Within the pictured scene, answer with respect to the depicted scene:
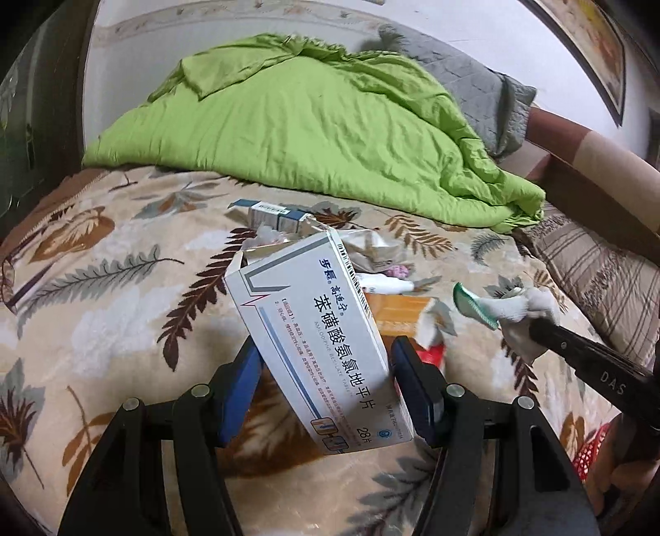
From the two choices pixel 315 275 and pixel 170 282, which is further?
pixel 170 282

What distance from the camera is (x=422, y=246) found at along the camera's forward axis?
1.365 ft

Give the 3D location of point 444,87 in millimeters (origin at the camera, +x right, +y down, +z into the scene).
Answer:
(388, -624, 608)

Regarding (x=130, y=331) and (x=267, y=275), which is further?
(x=130, y=331)

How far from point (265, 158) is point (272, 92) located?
0.182 metres

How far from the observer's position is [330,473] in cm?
13.2

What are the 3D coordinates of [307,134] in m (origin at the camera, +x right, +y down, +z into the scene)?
(-0.045, -0.303, 0.487)

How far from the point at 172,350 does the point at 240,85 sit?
566 millimetres

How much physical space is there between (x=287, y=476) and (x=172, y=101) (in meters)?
0.688

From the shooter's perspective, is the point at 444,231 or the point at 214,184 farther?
the point at 444,231

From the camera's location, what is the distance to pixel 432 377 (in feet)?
0.268

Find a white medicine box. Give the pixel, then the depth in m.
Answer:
(317, 338), 0.097 m

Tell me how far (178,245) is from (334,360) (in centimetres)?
25.7

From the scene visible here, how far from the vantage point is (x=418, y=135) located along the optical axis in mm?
578

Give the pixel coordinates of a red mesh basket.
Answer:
[589,454]

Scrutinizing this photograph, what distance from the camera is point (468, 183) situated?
0.583 m

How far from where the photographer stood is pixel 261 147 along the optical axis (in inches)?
17.78

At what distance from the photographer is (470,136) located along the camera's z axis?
23.04 inches

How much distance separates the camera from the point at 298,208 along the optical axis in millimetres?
428
